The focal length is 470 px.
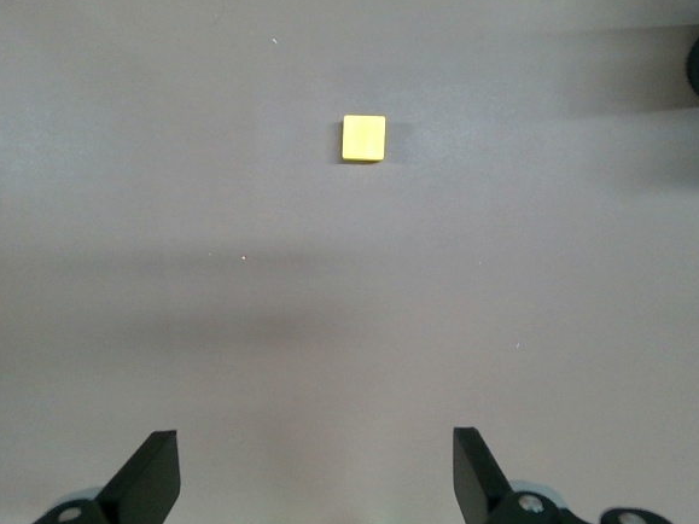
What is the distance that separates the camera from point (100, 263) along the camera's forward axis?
62.2cm

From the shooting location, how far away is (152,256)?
620 millimetres

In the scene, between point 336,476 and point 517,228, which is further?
point 336,476

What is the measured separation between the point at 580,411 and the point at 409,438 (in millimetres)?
241

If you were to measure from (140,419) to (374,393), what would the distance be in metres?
0.336

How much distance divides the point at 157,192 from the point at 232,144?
0.386 feet

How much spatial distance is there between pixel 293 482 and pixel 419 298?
32.5 cm

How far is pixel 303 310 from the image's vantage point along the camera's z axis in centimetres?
62.9

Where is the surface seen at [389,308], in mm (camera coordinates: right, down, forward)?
(53, 63, 628)

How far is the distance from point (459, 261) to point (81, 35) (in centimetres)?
55.5

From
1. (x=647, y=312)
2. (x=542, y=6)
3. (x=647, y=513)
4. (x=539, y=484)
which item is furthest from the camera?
(x=539, y=484)

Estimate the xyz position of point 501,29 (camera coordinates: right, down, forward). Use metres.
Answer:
(0.185, -0.284, 0.570)

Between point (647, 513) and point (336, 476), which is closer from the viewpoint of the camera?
point (647, 513)

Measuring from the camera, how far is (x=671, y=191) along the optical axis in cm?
59.9

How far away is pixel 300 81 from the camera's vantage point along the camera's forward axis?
1.912 ft

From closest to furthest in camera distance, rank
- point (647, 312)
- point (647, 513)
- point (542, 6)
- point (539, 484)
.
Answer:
point (647, 513) → point (542, 6) → point (647, 312) → point (539, 484)

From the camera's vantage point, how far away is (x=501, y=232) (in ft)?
2.002

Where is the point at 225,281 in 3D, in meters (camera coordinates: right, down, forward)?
(-0.166, 0.027, 0.624)

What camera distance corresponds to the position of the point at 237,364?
0.642m

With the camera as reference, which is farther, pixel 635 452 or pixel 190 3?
pixel 635 452

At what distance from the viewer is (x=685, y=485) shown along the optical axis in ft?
2.187

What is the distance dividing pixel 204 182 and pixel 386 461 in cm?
46.1

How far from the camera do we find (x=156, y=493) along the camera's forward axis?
0.430 ft
